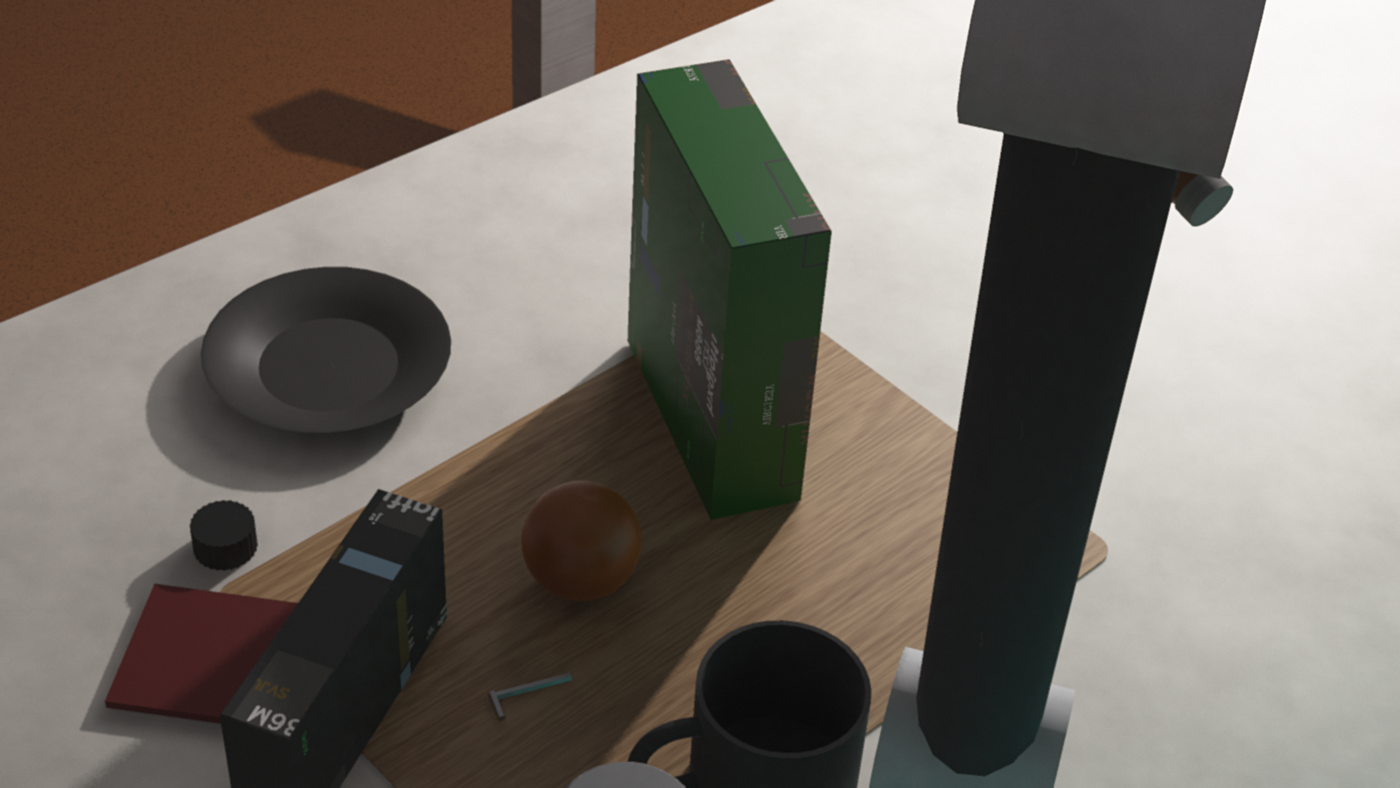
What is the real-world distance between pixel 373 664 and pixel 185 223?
168.4cm

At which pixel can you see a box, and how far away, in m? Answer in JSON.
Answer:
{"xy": [341, 652], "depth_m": 1.095}

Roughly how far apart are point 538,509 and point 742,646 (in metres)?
0.150

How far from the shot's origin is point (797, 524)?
50.97 inches

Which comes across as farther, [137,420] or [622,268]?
[622,268]

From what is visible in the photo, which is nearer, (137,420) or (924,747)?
(924,747)

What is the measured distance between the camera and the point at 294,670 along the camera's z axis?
1085 millimetres

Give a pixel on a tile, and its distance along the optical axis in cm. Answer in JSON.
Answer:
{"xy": [193, 651], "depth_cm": 119.6}

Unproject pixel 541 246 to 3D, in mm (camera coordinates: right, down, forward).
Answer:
(-105, -98, 1470)

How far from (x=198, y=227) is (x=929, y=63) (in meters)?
1.325

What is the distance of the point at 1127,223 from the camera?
690mm

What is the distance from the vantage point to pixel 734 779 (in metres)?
1.094

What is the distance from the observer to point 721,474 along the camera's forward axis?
126.8 centimetres

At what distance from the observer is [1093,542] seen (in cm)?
129.6

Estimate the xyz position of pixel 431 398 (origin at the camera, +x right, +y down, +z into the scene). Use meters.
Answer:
(-0.164, 0.003, 1.359)

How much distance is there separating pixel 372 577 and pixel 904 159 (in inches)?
23.14

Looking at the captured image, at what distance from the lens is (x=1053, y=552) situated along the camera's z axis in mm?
840

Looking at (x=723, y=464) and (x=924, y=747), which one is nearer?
(x=924, y=747)

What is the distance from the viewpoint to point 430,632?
1209 millimetres
